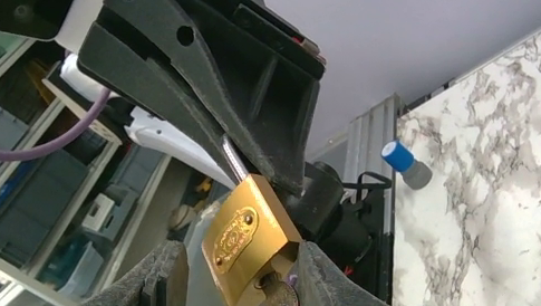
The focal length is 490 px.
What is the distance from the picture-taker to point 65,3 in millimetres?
232

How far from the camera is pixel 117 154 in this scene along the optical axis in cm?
260.9

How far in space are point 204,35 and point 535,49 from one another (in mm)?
522

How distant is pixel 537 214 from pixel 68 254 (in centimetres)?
210.4

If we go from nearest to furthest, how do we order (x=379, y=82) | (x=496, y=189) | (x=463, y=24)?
1. (x=496, y=189)
2. (x=463, y=24)
3. (x=379, y=82)

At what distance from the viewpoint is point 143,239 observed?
288.4 centimetres

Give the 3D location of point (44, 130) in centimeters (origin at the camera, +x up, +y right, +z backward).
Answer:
(10.8, -108.8, -230.2)

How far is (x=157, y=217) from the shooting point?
3029 mm

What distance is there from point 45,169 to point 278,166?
7.378 ft

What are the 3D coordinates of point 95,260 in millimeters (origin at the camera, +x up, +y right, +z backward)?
(-500, -813, -2190)

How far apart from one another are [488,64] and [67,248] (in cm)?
198.7

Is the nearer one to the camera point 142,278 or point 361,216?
point 142,278

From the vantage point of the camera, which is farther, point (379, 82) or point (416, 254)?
point (379, 82)

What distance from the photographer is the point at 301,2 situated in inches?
28.31

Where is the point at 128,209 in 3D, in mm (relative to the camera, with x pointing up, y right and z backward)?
(-282, -705, -2375)

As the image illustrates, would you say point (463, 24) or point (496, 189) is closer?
point (496, 189)

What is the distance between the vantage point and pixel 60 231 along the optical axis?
6.835 ft

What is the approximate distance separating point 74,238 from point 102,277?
22.8cm

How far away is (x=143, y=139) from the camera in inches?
22.84

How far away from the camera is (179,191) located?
327.0 centimetres

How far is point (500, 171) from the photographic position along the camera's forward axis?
20.30 inches

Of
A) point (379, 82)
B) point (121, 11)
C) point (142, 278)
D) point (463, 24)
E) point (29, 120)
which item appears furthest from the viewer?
point (29, 120)

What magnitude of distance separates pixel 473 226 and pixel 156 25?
40.8 centimetres
